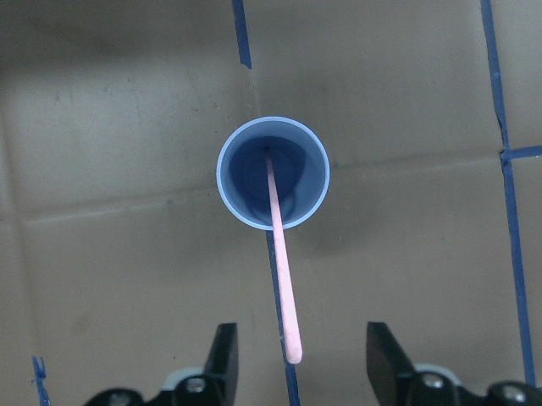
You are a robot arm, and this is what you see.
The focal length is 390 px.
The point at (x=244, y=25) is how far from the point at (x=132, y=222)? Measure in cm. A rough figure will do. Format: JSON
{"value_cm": 22}
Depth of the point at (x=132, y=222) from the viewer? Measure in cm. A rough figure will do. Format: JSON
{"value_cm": 37}
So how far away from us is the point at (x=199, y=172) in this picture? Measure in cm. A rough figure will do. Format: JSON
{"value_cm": 37}
